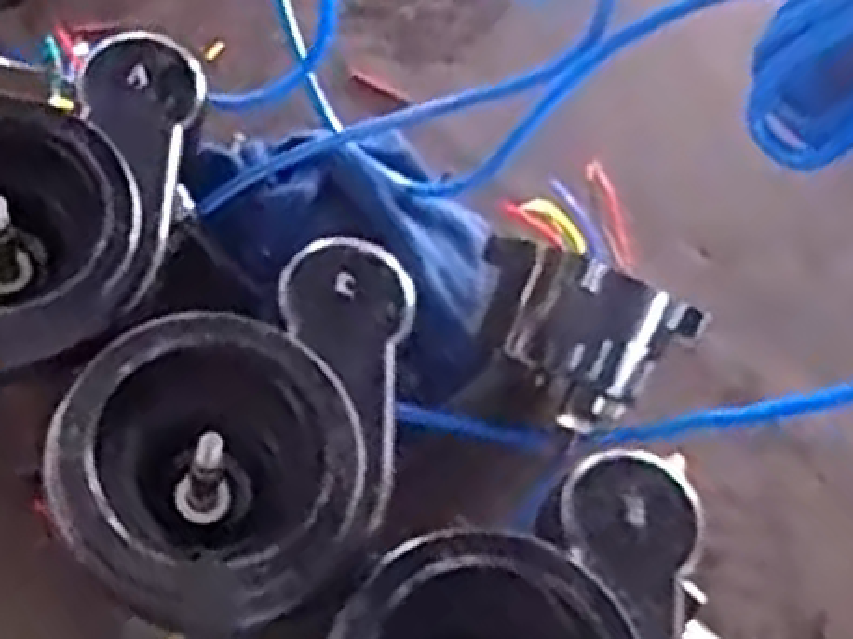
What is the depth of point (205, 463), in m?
0.471
